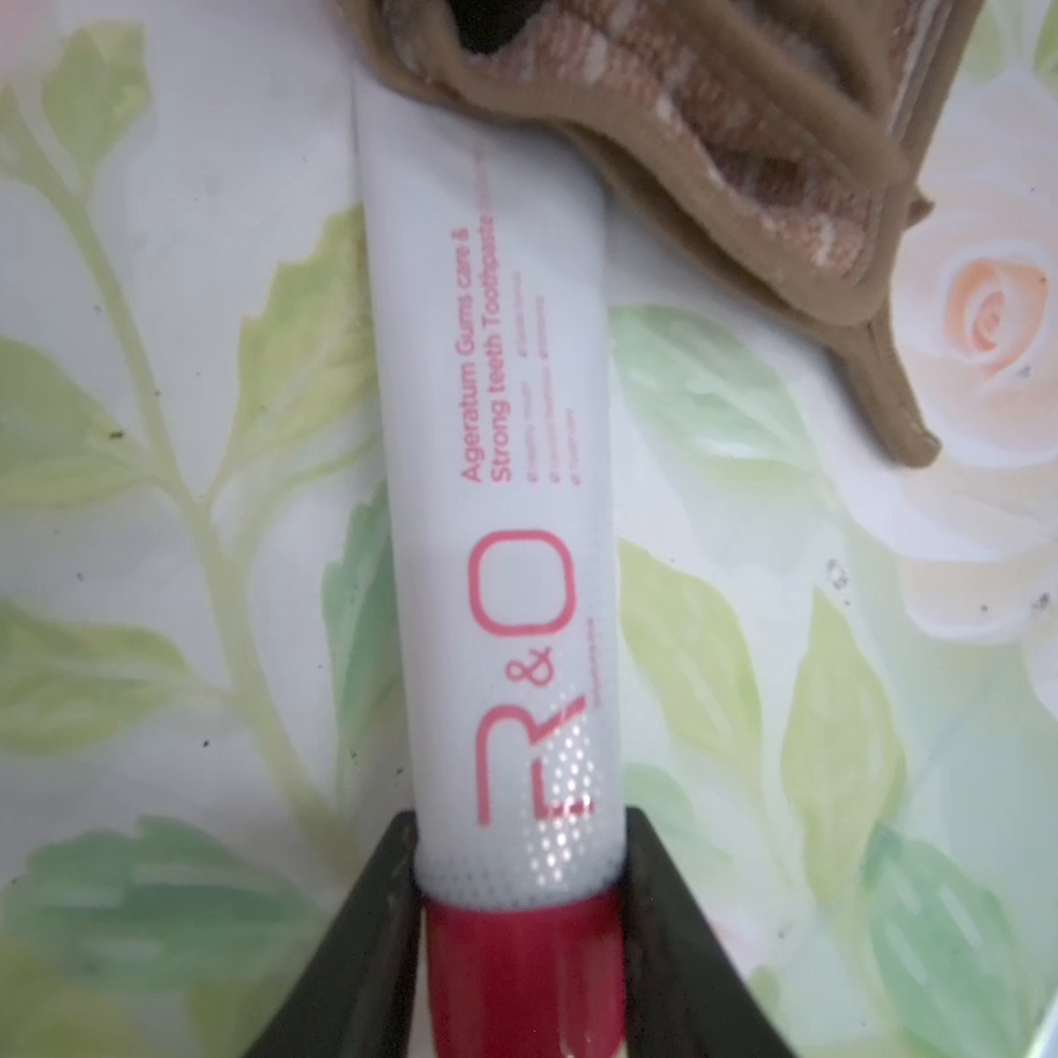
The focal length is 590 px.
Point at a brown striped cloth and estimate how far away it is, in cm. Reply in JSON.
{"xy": [750, 115], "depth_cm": 9.5}
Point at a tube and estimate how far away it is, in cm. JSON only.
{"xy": [486, 204], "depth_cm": 9.9}
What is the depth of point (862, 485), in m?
0.12
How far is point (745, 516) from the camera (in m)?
0.12
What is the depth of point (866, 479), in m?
0.12
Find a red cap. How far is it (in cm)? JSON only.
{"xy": [527, 972], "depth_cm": 7.8}
